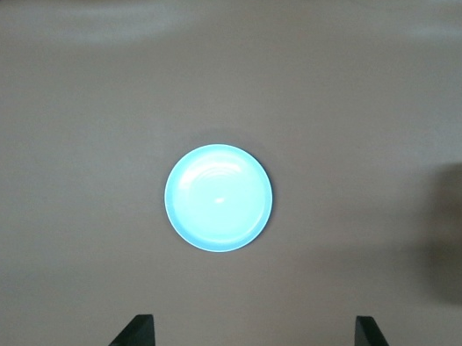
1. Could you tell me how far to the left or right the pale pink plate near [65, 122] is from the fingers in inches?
There isn't a pale pink plate in this view.
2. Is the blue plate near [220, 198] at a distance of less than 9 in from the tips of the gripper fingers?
no
